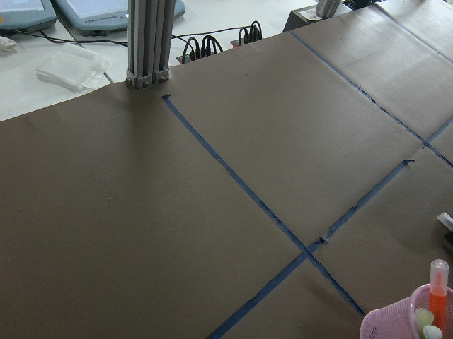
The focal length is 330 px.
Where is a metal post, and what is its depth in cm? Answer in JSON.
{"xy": [150, 15], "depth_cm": 46.1}
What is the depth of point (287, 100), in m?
0.64
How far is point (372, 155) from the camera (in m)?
0.60
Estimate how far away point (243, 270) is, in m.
0.42
